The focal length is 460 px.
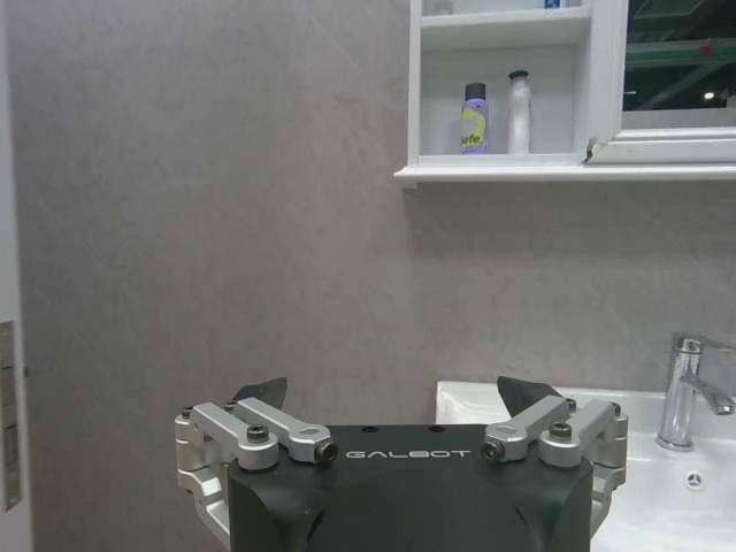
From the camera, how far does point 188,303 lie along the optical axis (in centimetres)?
94.0

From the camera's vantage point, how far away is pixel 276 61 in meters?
0.87

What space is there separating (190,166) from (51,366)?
1.843 feet

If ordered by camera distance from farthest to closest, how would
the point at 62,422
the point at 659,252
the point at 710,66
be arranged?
the point at 62,422 > the point at 659,252 > the point at 710,66

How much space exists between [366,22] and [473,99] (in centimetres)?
27.5

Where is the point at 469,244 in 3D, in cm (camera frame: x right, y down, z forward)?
(18.3, -7.0, 83.3)

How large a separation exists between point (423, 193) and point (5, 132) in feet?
2.00

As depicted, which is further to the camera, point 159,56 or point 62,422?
point 62,422

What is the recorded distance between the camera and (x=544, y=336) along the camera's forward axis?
0.82 metres

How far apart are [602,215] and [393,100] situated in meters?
0.43

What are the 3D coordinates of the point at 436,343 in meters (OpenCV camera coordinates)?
(0.125, 0.116, 0.859)

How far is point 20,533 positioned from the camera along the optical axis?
0.41 metres

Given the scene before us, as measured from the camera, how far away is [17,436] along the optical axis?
41.1cm

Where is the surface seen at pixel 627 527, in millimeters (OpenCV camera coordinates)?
(384, 367, 667)

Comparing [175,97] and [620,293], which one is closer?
[620,293]

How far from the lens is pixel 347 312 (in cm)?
88.4

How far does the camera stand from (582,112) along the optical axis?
2.332 ft

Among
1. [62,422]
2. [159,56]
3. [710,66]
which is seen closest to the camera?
[710,66]

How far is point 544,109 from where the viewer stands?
0.79 meters

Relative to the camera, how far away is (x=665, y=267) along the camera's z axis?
0.78 metres

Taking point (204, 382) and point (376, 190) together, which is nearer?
point (376, 190)

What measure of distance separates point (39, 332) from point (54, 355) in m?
0.06

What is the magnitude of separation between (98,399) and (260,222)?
55.1cm
